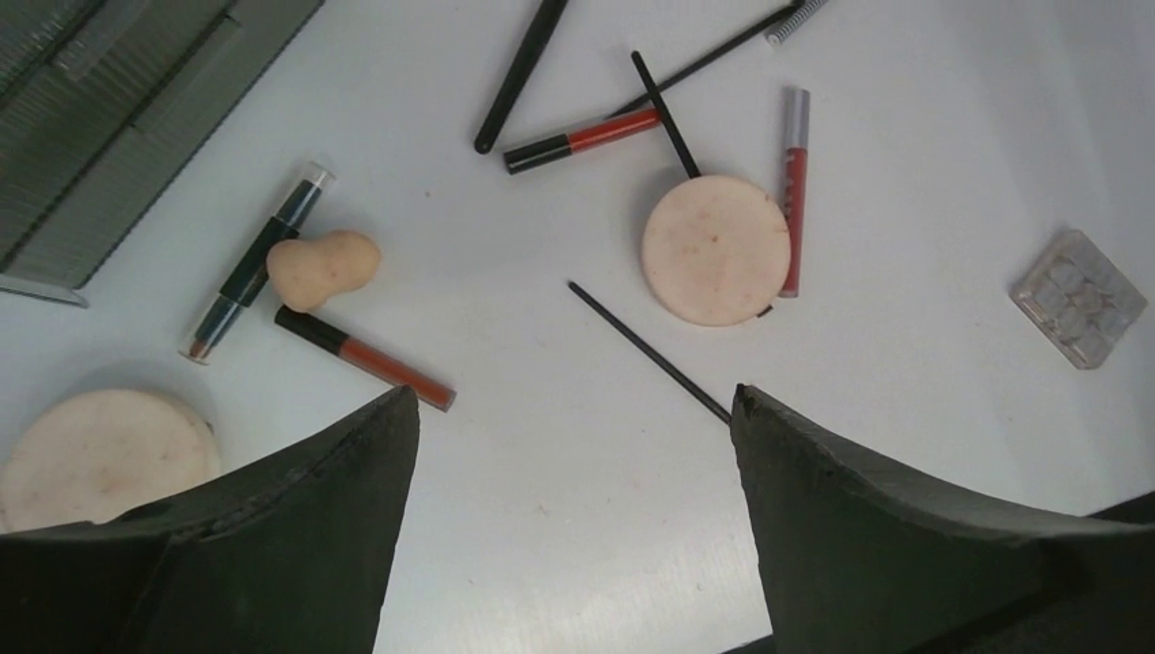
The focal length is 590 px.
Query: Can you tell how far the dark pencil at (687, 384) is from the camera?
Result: About 0.346 m.
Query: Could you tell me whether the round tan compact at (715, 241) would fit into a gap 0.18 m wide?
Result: yep
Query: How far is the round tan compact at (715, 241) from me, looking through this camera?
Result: Roughly 0.338 m from the viewpoint.
